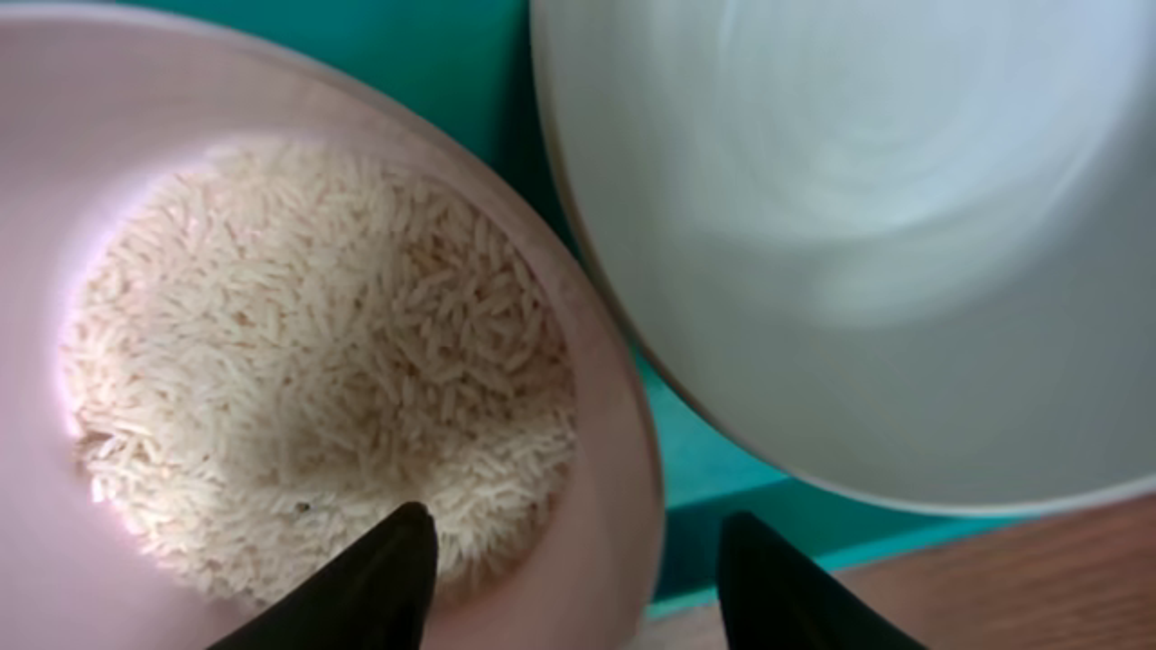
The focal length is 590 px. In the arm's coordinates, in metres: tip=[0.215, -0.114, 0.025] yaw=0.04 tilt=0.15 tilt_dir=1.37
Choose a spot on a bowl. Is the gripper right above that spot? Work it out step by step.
Bowl: pixel (134, 87)
Going straight down, the gripper lands at: (574, 534)
Offset right in the picture ≈ -0.052 m
Offset up in the picture ≈ 0.067 m
Picture right, in the arm's axes = (cos(yaw), sin(yaw)) = (cos(0.04), sin(0.04)) = (0.999, 0.040)
Picture up, in the arm's axes = (-sin(yaw), cos(yaw)) = (-0.040, 0.999)
Move = offset right · picture right + offset up · picture up = -0.052 · (0.999, 0.040) + 0.067 · (-0.040, 0.999) = (-0.055, 0.065) m
Goal = tip + move = (0.215, -0.114) + (-0.055, 0.065) = (0.160, -0.049) m
Length of the move = √((-0.055)² + 0.065²) = 0.085 m
Lined up (within 0.02 m)? 0.085 ≥ 0.02, so no
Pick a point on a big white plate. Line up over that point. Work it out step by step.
Big white plate: pixel (857, 170)
Going straight down, the gripper lands at: (574, 534)
Offset right in the picture ≈ 0.052 m
Offset up in the picture ≈ 0.056 m
Picture right, in the arm's axes = (cos(yaw), sin(yaw)) = (cos(0.04), sin(0.04)) = (0.999, 0.040)
Picture up, in the arm's axes = (-sin(yaw), cos(yaw)) = (-0.040, 0.999)
Move = offset right · picture right + offset up · picture up = 0.052 · (0.999, 0.040) + 0.056 · (-0.040, 0.999) = (0.050, 0.058) m
Goal = tip + move = (0.215, -0.114) + (0.050, 0.058) = (0.265, -0.056) m
Length of the move = √(0.050² + 0.058²) = 0.077 m
Already lined up (within 0.02 m)? 0.077 ≥ 0.02, so no
